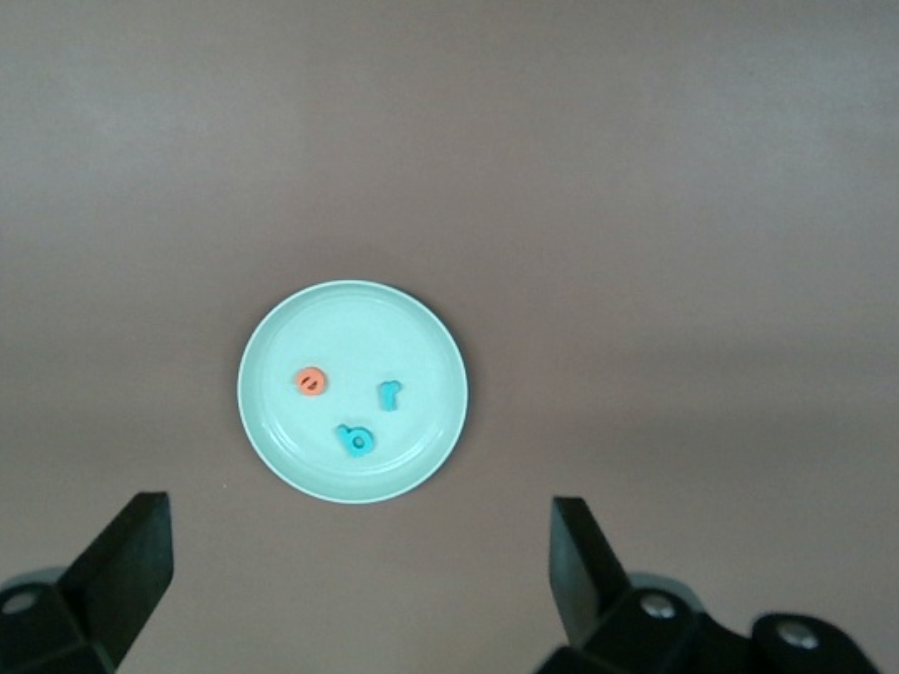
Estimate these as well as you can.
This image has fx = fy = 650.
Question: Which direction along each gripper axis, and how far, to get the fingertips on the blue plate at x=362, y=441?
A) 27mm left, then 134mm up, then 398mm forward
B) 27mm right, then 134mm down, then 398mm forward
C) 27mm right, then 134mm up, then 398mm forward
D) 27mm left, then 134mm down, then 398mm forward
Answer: D) 27mm left, then 134mm down, then 398mm forward

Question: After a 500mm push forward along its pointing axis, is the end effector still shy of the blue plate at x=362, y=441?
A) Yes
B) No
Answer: B) No

